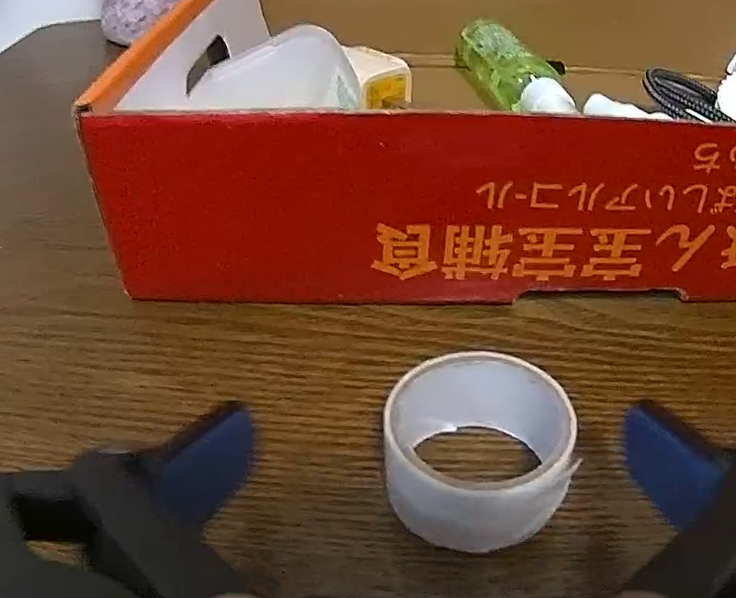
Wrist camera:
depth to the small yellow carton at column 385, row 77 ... 283 mm
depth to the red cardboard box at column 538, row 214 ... 198 mm
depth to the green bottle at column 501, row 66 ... 328 mm
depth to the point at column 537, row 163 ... 186 mm
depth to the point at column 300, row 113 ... 181 mm
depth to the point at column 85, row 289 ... 239 mm
